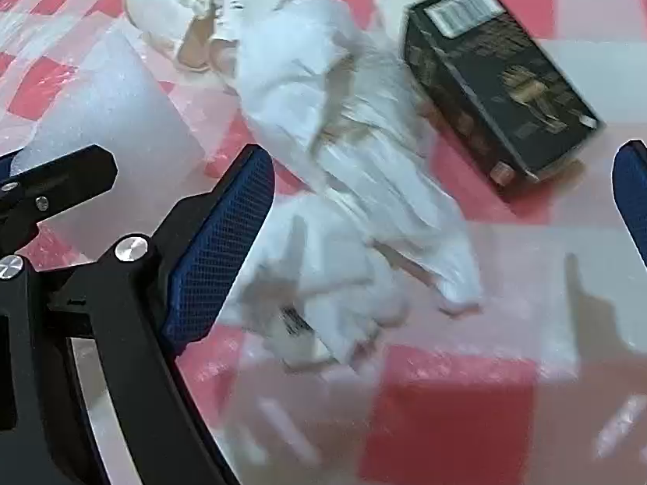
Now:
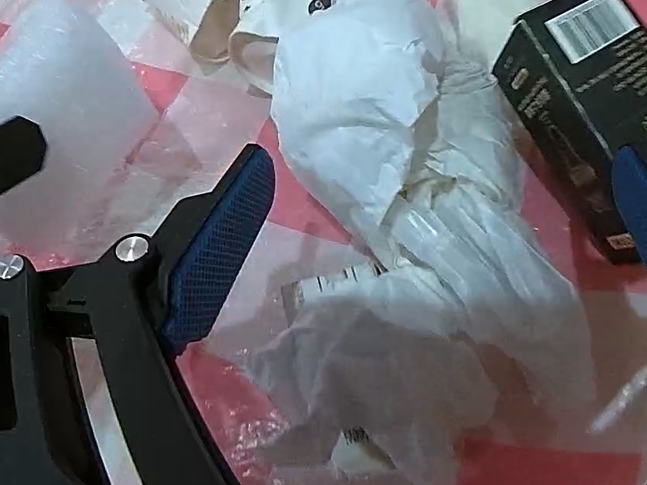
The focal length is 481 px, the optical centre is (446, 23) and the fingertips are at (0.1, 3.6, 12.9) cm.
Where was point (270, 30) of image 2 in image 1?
[236, 35]
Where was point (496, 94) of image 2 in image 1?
[402, 71]
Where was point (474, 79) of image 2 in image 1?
[383, 59]
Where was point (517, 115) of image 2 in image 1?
[421, 87]
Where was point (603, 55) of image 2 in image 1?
[473, 32]
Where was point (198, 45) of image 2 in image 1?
[182, 57]
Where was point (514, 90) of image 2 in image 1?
[416, 67]
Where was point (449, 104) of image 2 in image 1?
[362, 74]
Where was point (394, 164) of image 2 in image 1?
[315, 107]
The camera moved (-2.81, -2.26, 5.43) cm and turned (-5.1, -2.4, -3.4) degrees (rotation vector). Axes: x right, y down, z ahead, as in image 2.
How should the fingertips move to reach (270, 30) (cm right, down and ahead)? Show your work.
Same point in image 1: (236, 35)
Lens distortion: large, but it has little effect on this depth
Corrected for the turn = (236, 35) rotated by (5.1, 2.4, 3.4) degrees = (260, -19)
Parallax in y = -19 - 30 = -49 px
Pixels from centre = -19 - 23 = -42 px
Depth = (focal length * move down - pixels from centre * move ahead) / parallax = (481 * (-2.26) - (-42) * 5.43) / (-49) = (-1087.06 - (-228.06)) / (-49) = -859 / (-49) = 17.5 cm
Right of the camera ≈ -6.8 cm
Down from the camera ≈ 0.3 cm
From the fingertips = (right, down, depth) - fingertips = (-6.8, 0.3, 17.5) - (0.1, 3.6, 12.9) = (-6.9, -3.3, 4.6) cm
Between the fingers? no
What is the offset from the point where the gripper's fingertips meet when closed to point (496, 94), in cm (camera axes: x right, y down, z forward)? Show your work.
Same point in image 1: (402, 71)
Lens distortion: small
Corrected for the turn = (402, 71) rotated by (5.1, 2.4, 3.4) degrees = (421, 26)
Parallax in x = 421 - 496 = -75 px
Pixels from centre = 421 - 446 = -25 px
Depth = (focal length * move right - pixels from centre * move ahead) / parallax = (481 * (-2.81) - (-25) * 5.43) / (-75) = (-1351.61 - (-135.75)) / (-75) = -1215.86 / (-75) = 16.2 cm
Right of the camera = (x - centre x) * depth / focal length = (496 - 446) * 16.2 / 481 = 1.7 cm
Down from the camera = (y - centre y) * depth / focal length = (94 - 23) * 16.2 / 481 = 2.4 cm
From the fingertips = (right, down, depth) - fingertips = (1.7, 2.4, 16.2) - (0.1, 3.6, 12.9) = (1.6, -1.2, 3.3) cm
Between the fingers? no
